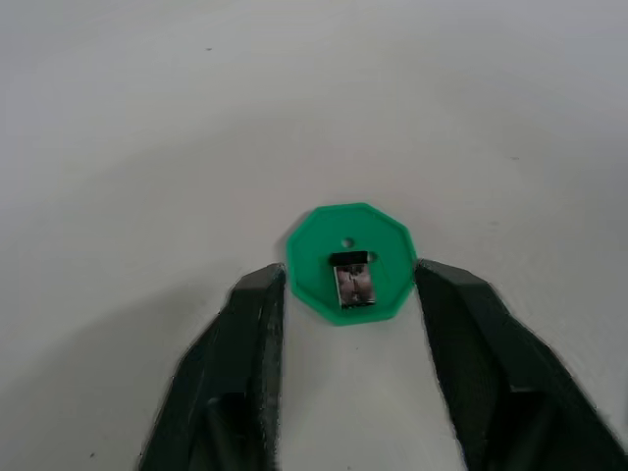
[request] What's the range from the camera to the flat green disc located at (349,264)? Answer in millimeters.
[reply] The depth is 131mm.
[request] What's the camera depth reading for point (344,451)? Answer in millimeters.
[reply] That's 94mm.
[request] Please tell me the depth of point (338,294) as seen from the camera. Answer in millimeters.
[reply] 127mm or so.
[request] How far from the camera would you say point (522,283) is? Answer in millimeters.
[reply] Looks like 137mm.
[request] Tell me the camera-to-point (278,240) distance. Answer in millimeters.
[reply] About 140mm.
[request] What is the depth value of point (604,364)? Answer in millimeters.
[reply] It's about 123mm away.
